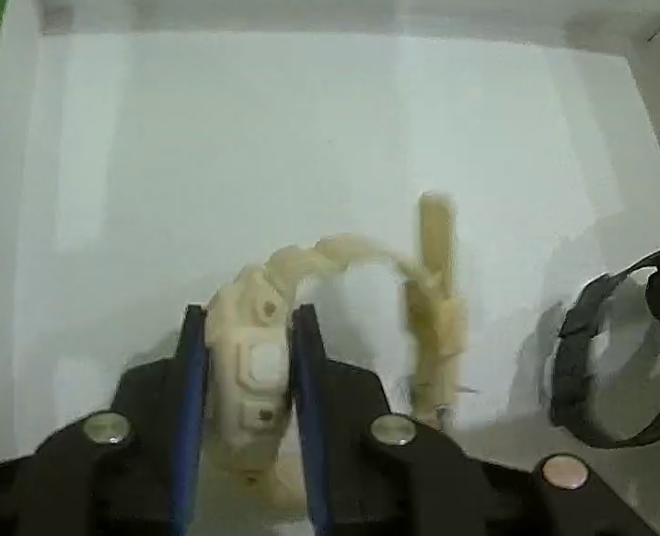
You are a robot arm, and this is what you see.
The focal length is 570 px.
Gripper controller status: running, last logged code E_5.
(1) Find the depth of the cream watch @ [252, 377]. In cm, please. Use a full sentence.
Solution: The cream watch @ [252, 377] lies at roughly 9.9 cm from the camera.
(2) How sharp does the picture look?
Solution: Rather soft and slightly blurry.
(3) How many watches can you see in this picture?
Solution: There are two watches in view.
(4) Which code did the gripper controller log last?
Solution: The last logged code was E_5.
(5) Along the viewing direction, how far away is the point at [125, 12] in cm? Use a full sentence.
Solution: Seen from the camera, the point at [125, 12] lies at a depth of 16.7 cm.
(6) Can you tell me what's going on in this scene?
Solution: A black gripper with blue-lined fingers has hold of a cream-coloured watch with a chunky strap, above a plain white surface with raised sides. A dark watch is partly visible at the right edge.
